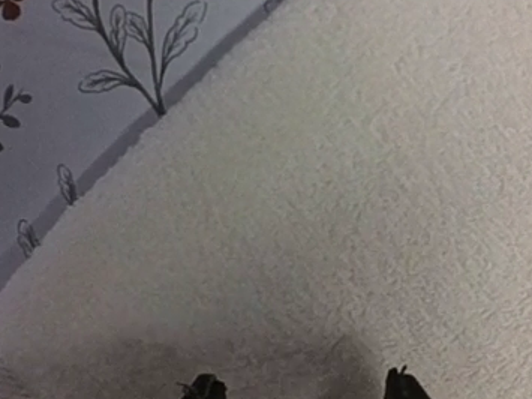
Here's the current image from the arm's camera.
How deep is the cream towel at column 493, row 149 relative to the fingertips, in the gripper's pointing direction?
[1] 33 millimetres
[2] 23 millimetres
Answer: [1] 33 millimetres
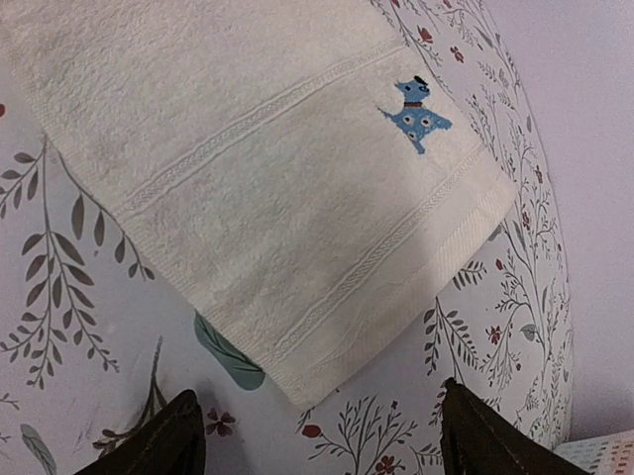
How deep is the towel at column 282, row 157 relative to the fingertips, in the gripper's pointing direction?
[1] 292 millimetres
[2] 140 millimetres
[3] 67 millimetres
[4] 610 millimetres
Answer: [3] 67 millimetres
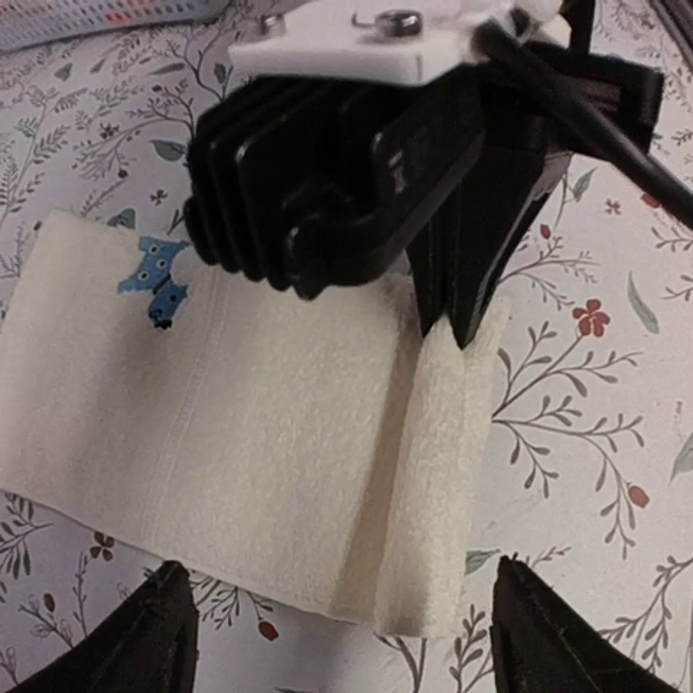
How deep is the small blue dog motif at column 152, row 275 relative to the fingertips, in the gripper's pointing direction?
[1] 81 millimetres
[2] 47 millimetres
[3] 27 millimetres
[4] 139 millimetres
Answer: [4] 139 millimetres
